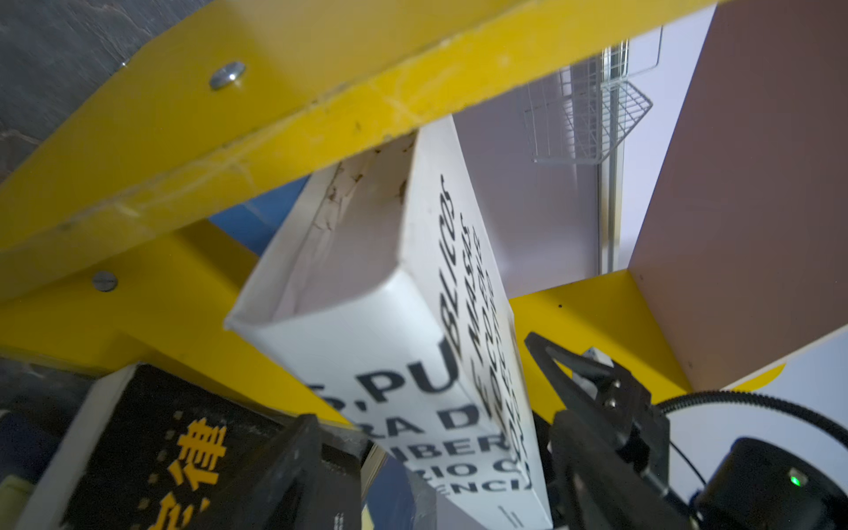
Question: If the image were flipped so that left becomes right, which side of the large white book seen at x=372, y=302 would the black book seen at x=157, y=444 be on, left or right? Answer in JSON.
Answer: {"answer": "right"}

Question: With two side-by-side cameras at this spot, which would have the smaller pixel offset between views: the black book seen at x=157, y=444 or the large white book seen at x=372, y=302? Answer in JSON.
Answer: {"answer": "the black book"}

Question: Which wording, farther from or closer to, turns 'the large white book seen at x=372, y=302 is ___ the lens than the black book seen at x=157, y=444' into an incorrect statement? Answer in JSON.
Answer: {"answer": "farther from"}

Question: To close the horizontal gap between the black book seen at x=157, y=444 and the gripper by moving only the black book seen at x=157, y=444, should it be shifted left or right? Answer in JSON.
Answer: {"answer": "right"}

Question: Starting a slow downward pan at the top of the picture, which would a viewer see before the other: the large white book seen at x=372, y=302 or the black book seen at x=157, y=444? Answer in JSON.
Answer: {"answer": "the large white book"}

